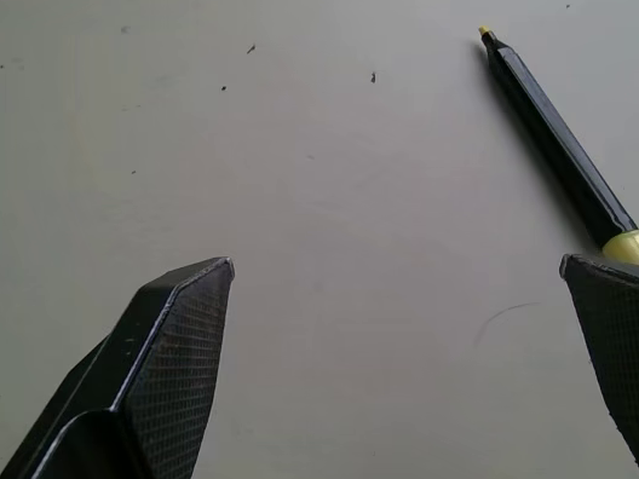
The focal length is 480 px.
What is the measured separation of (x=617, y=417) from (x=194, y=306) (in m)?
0.07

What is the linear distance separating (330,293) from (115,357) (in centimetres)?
8.4

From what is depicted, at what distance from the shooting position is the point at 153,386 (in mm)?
64

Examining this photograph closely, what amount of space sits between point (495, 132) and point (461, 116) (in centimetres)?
1.4

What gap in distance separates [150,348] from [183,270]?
0.083 ft

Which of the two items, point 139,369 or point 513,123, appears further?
point 513,123

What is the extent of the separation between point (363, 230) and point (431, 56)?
0.285 feet

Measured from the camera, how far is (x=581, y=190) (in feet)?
0.51

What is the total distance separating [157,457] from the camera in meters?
0.06

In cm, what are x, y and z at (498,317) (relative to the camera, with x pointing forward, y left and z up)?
(13.2, -5.0, -2.2)

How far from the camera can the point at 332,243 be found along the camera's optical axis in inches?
5.91

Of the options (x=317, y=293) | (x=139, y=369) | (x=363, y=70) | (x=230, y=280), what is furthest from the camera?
(x=363, y=70)

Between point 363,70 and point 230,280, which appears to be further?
point 363,70

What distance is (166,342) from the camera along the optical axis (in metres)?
0.07

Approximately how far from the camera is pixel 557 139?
16.3 cm

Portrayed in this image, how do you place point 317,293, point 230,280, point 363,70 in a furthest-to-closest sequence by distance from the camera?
point 363,70 > point 317,293 > point 230,280

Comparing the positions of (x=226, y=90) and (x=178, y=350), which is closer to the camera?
(x=178, y=350)

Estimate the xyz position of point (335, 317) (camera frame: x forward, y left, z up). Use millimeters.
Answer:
(136, -5, -22)

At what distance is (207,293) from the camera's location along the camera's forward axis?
88mm

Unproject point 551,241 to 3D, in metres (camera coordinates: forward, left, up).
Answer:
(0.150, -0.074, -0.001)

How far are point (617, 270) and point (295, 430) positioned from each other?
7.9 centimetres

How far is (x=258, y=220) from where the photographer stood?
156 mm

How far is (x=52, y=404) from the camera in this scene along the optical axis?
0.189 feet
